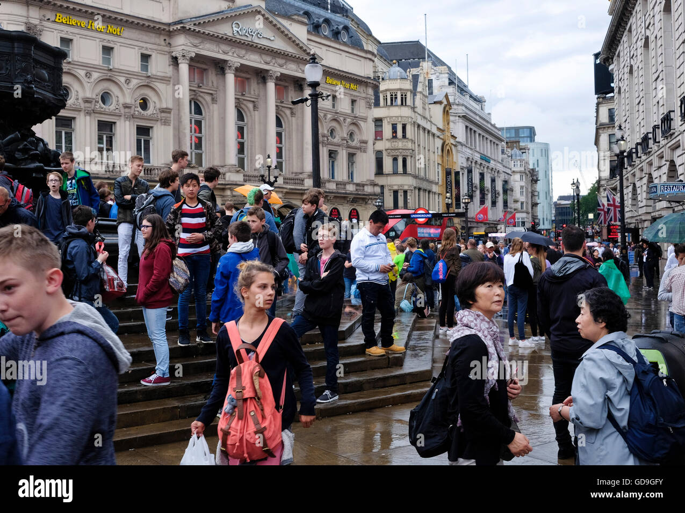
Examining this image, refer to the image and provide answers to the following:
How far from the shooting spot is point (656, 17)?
33.4 meters

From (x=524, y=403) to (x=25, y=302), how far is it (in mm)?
6885

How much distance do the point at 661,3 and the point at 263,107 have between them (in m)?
27.9

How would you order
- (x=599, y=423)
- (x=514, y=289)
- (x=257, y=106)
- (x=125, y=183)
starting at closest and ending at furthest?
(x=599, y=423) < (x=125, y=183) < (x=514, y=289) < (x=257, y=106)

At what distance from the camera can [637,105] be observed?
4199 cm

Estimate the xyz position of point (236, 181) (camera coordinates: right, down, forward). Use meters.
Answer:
(-7.49, -5.31, 45.48)

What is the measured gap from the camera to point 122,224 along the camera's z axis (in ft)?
32.4

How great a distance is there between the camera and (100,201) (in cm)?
1290

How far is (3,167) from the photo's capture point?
8347 millimetres

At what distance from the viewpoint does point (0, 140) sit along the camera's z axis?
10.1 m

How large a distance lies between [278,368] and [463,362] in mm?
1146

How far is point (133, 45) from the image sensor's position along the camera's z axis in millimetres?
40118

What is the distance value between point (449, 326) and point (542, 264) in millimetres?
3226

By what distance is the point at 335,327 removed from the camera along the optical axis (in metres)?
7.25

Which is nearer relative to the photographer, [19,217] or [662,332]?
[662,332]

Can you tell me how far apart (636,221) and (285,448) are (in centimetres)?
4438

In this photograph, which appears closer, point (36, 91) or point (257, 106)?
point (36, 91)

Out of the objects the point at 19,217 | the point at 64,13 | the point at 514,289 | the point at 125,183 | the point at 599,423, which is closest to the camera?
the point at 599,423

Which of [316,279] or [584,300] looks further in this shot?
[316,279]

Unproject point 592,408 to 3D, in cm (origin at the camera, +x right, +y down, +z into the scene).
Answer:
(134, 82, 348)

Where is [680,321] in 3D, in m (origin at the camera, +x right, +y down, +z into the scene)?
(5.58, 1.08, 10.68)

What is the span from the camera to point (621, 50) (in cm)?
5075
